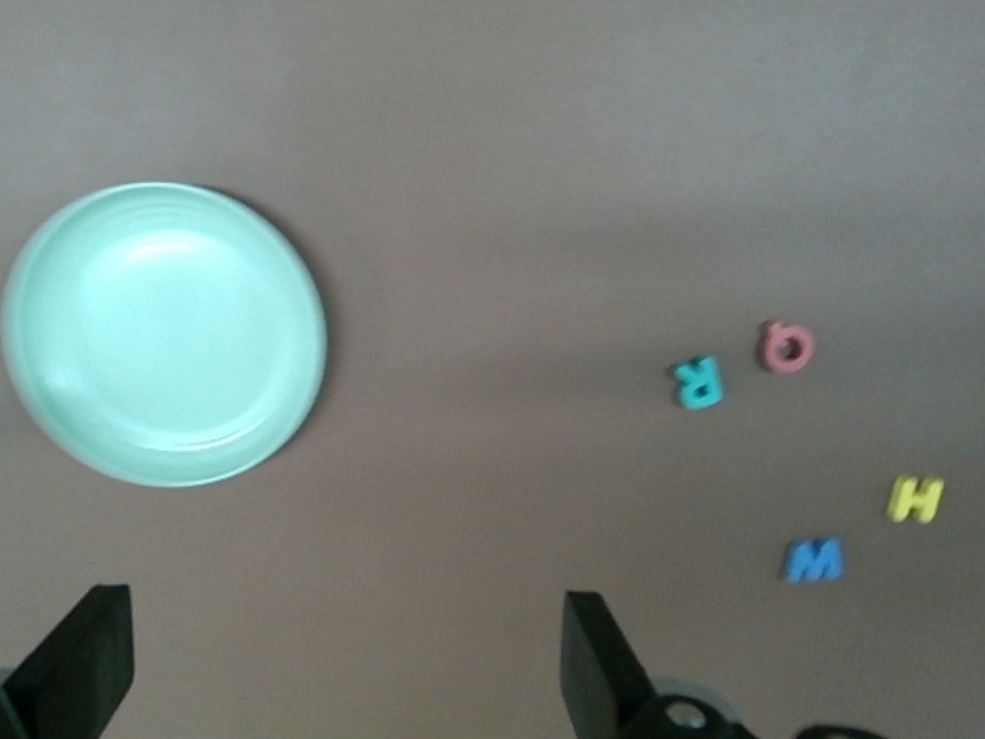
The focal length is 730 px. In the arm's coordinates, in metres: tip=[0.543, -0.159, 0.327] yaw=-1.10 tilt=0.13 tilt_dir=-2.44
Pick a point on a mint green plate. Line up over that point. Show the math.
Mint green plate: pixel (166, 332)
Going straight down, the gripper lands at: (365, 339)
Offset right in the image ≈ -0.131 m
Offset up in the image ≈ 0.009 m
Image right, in the arm's axes = (cos(yaw), sin(yaw)) = (cos(-1.10), sin(-1.10)) = (0.454, -0.891)
Image up, in the arm's axes = (-sin(yaw), cos(yaw)) = (0.891, 0.454)
Move = offset right * image right + offset up * image up = -0.131 * (0.454, -0.891) + 0.009 * (0.891, 0.454) = (-0.051, 0.121) m
New position = tip + move = (0.543, -0.159) + (-0.051, 0.121) = (0.492, -0.038) m
Distance to move = sqrt((-0.051)^2 + 0.121^2) = 0.131 m
Lined up already (within 0.02 m)? 0.131 >= 0.02, so no
